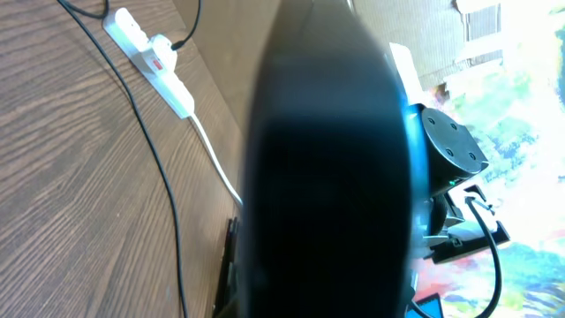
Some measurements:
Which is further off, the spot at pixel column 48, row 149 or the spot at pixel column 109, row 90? spot at pixel column 109, row 90
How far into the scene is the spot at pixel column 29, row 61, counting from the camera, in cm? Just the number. 28.7
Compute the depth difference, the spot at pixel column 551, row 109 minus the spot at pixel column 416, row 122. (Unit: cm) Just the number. 77.4
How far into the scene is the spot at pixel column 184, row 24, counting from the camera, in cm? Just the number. 77.8
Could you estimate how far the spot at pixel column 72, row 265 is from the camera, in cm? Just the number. 25.9
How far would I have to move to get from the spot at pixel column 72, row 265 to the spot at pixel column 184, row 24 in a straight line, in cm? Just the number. 70.2
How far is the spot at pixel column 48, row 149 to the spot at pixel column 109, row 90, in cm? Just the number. 14.3
